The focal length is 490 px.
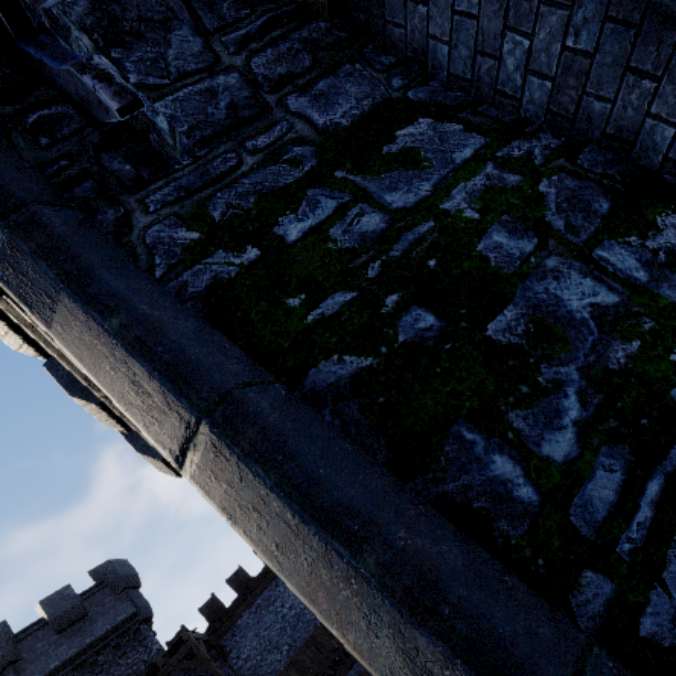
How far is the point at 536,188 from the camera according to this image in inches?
101

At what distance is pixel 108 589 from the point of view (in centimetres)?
2638

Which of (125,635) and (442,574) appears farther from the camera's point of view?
(125,635)

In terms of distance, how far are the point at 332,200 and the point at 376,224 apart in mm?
316

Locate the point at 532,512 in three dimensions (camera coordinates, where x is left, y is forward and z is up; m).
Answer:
(-0.68, 1.61, -0.60)

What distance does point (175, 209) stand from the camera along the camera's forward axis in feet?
8.82

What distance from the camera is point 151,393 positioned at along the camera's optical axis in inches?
73.7

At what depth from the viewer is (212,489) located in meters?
1.71

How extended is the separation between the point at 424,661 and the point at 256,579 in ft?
99.2

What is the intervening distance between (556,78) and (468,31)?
0.63m

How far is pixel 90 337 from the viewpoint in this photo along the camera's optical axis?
208 centimetres

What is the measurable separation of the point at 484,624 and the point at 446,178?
86.6 inches

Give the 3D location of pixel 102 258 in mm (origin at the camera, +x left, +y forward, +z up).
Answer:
(1025, 2317, 354)

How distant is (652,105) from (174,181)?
2.57 metres

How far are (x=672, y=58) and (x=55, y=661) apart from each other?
30.0 m

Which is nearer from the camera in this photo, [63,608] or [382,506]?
[382,506]

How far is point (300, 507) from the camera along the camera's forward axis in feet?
4.94

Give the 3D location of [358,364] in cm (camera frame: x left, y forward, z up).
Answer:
(-10, 205, -11)

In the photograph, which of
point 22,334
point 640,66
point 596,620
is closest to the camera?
point 596,620

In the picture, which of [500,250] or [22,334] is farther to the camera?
[22,334]

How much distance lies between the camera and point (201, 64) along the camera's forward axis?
3.12m

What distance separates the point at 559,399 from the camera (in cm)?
184

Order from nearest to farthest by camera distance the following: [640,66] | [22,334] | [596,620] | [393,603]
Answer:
[393,603] < [596,620] < [640,66] < [22,334]
